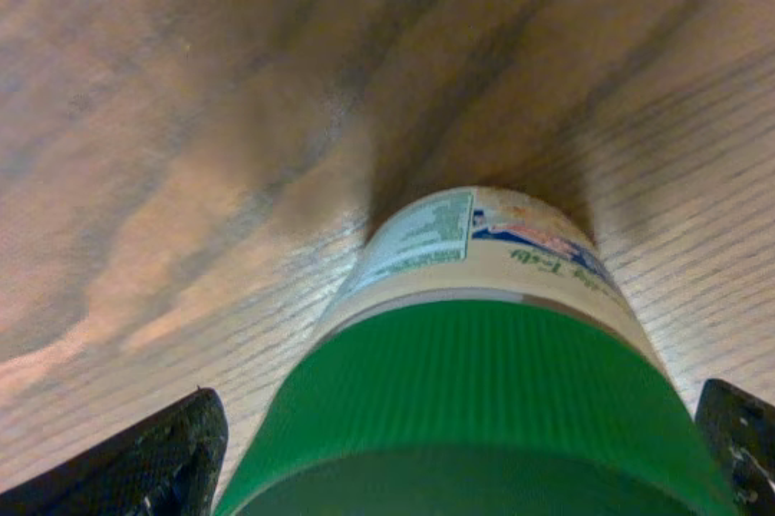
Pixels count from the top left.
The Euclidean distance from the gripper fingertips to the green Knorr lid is 1.8 in.
